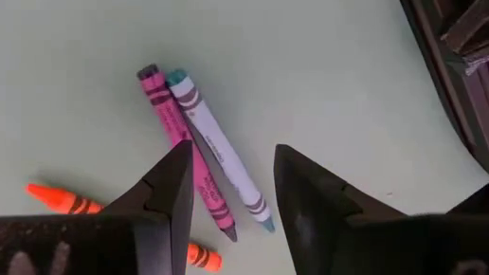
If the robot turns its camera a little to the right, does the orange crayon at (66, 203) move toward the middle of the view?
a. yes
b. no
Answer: b
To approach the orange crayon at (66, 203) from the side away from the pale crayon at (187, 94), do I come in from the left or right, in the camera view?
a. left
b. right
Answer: a
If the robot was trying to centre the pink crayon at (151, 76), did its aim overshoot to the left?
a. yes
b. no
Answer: b
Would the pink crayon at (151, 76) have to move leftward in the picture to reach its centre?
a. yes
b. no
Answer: b
